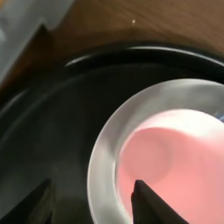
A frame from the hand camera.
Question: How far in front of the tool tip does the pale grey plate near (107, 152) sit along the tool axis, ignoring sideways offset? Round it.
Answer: 9 centimeters

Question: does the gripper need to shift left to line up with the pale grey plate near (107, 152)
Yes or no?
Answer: no

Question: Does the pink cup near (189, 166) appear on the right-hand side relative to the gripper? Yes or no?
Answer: yes

